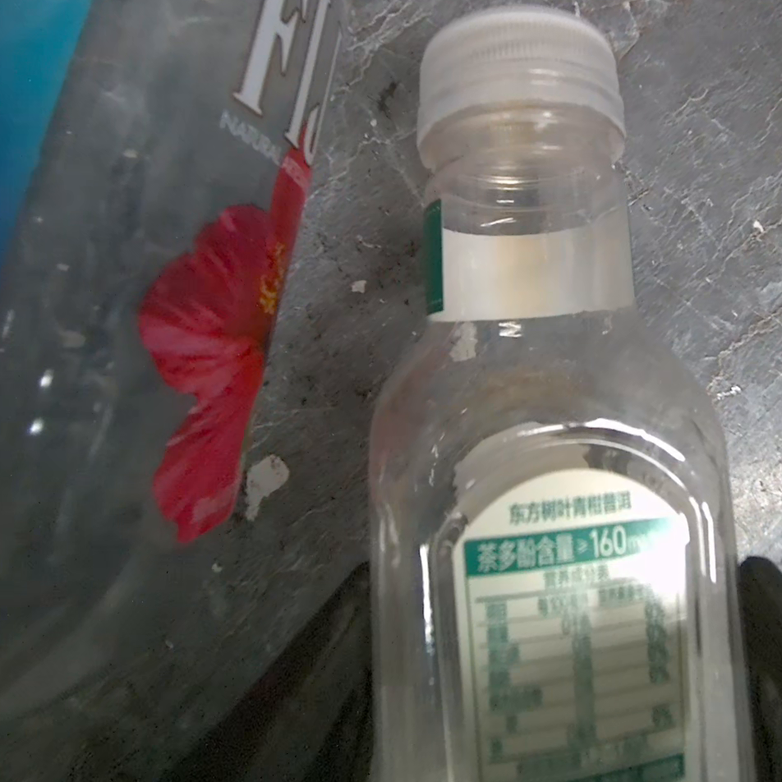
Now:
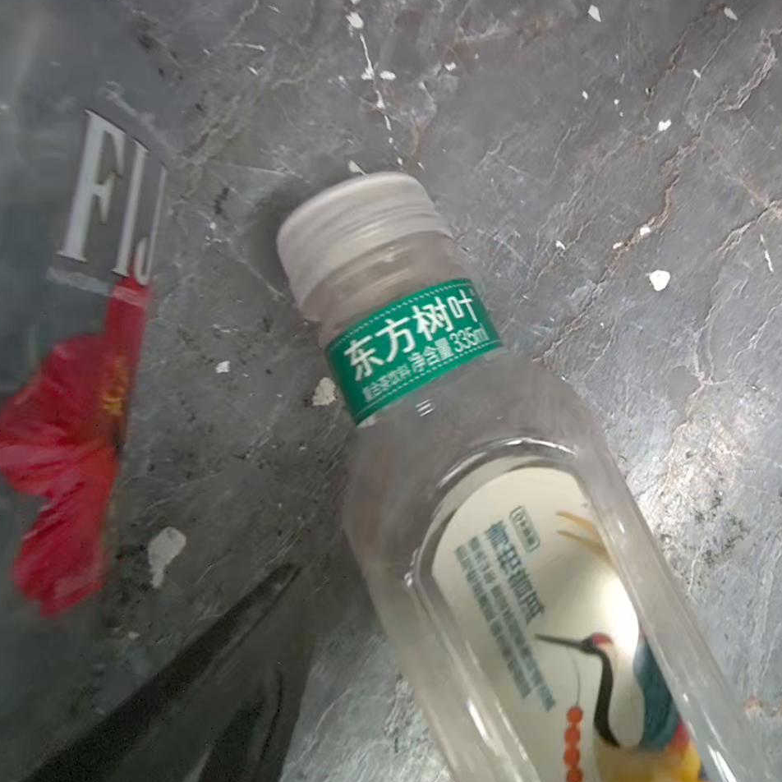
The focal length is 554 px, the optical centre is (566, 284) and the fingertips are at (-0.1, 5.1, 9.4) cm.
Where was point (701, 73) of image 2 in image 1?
out of view
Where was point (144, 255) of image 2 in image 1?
[313, 128]
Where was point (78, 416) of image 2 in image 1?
[235, 305]
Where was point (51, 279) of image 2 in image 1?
[224, 127]
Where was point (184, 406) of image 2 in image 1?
[311, 321]
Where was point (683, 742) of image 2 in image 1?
out of view
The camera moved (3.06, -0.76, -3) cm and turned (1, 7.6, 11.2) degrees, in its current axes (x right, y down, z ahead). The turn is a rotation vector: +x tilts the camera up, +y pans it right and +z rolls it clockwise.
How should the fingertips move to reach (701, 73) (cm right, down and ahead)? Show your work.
In image 1: out of view, so can't triangulate
Depth ≈ 21.6 cm
Right of the camera ≈ 5.3 cm
Down from the camera ≈ -7.7 cm
Offset = (right, down, depth) − fingertips = (5.3, -7.7, 21.6) − (-0.1, 5.1, 9.4) = (5.4, -12.8, 12.2) cm
Is that point where the fingertips would close? no
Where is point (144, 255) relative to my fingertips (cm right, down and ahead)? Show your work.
In image 1: (313, 128)
Lens distortion: small, but non-square pixels can throw off triangulation
Depth ≈ 12.6 cm
Right of the camera = (x − centre x) × depth ÷ focal length = (144 − 566) × 12.6 ÷ 554 = -9.6 cm
Down from the camera = (y − centre y) × depth ÷ focal length = (255 − 284) × 12.6 ÷ 554 = -0.7 cm
Offset = (right, down, depth) − fingertips = (-9.6, -0.7, 12.6) − (-0.1, 5.1, 9.4) = (-9.5, -5.8, 3.2) cm
Is that point where the fingertips would close? no
